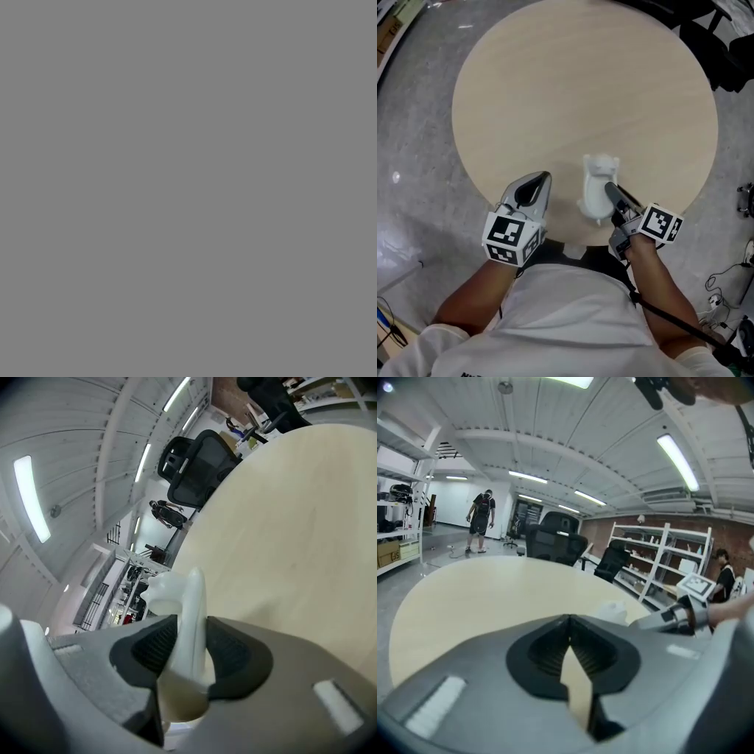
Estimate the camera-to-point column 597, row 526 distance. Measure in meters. The depth of point column 597, row 526 is 4.58 m.
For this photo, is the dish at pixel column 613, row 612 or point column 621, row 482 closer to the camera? In this photo, of the dish at pixel column 613, row 612 and point column 621, row 482, the one closer to the camera is the dish at pixel column 613, row 612.
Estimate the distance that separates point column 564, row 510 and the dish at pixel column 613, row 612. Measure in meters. From point column 564, row 510 to the dish at pixel column 613, row 612 it is 5.26 m.
